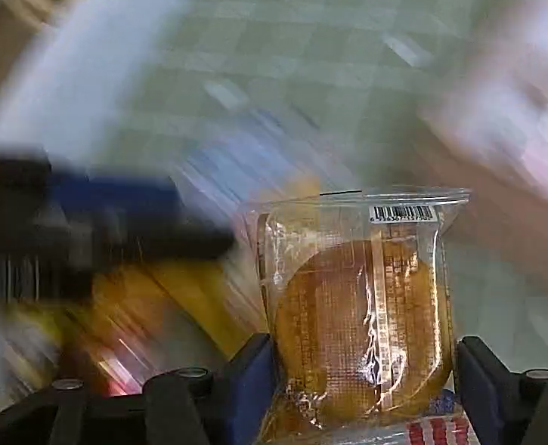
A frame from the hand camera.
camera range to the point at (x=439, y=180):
0.214 m
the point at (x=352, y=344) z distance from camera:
0.124 m
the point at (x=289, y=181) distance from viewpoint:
0.272 m
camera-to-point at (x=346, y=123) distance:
0.293 m
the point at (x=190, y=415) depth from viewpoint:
0.082 m
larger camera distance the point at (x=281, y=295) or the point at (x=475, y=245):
the point at (x=475, y=245)
